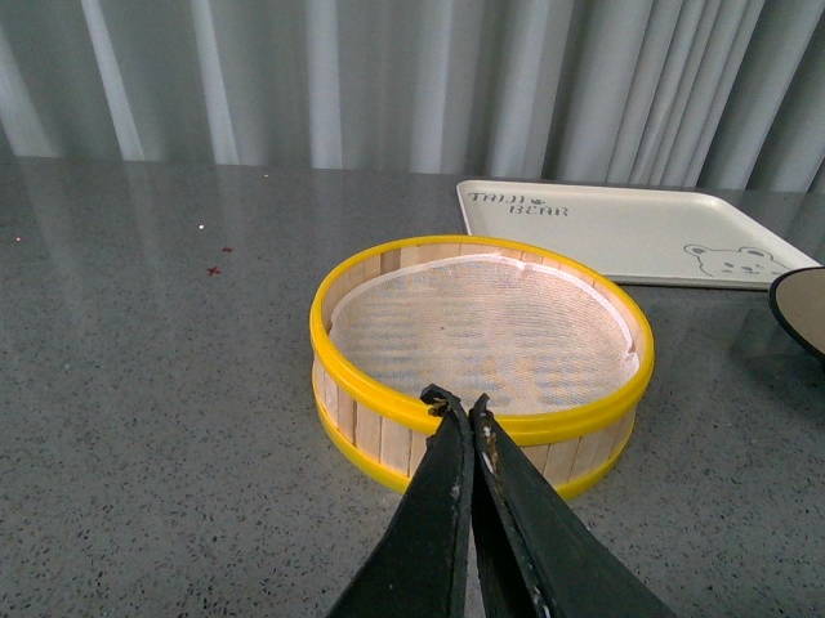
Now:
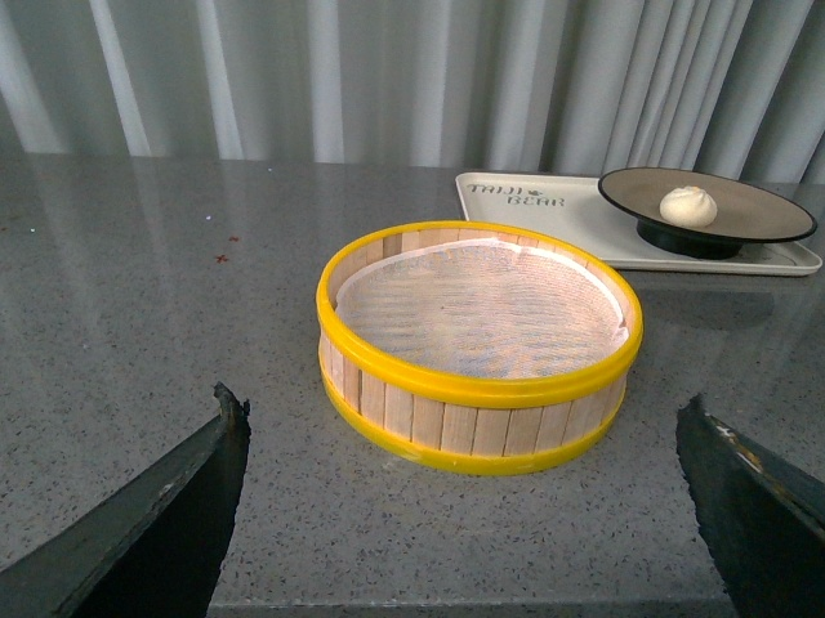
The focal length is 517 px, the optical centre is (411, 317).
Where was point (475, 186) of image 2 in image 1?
[476, 194]
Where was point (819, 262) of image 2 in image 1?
out of view
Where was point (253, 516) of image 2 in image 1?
[238, 560]
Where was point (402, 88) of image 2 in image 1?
[402, 93]
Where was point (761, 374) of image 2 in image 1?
[775, 399]
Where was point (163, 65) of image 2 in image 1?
[157, 67]
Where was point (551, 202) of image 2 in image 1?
[554, 212]
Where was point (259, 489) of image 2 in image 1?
[246, 529]
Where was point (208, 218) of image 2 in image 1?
[201, 227]
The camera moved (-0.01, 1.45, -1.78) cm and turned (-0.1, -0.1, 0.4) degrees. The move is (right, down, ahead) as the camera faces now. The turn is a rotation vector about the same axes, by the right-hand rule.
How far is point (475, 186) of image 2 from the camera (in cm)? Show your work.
Match in image 1: (476, 194)
Lens distortion: small
With the camera's turn undone = (476, 194) rotated by (0.1, 0.1, -0.4) degrees = (476, 193)
Disparity in y = 193 - 186 = 7 px, too small to triangulate
Estimated depth: about 74.1 cm
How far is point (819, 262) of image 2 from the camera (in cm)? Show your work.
Match in image 1: out of view, so can't triangulate
Estimated depth: about 56.0 cm
